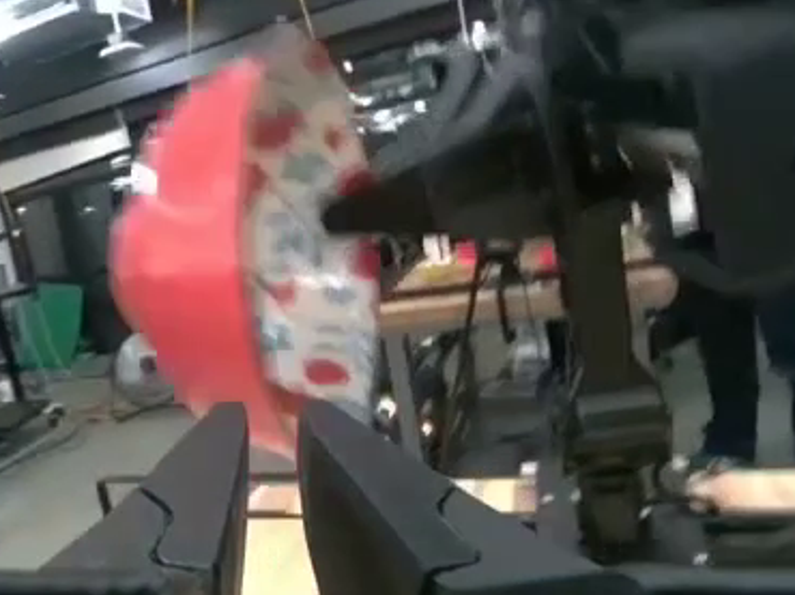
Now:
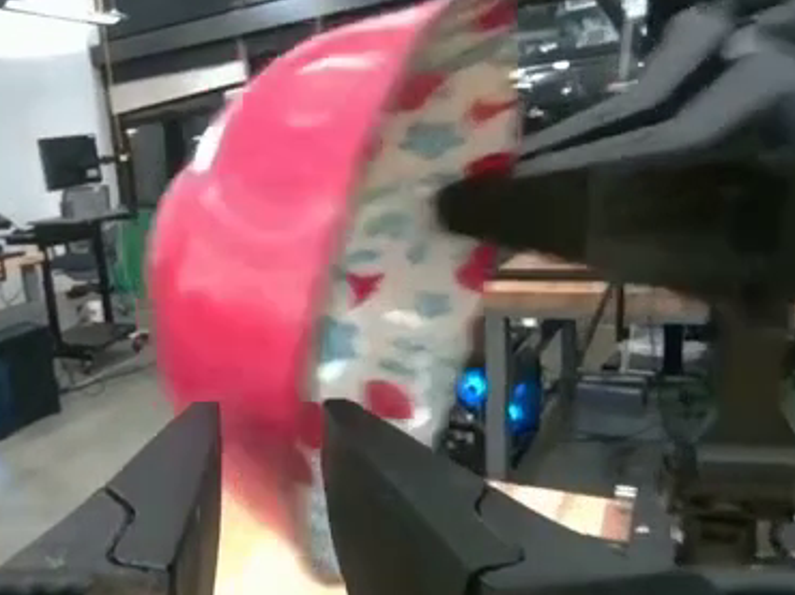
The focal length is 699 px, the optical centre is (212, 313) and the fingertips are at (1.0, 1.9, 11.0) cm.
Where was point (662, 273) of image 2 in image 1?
[492, 229]
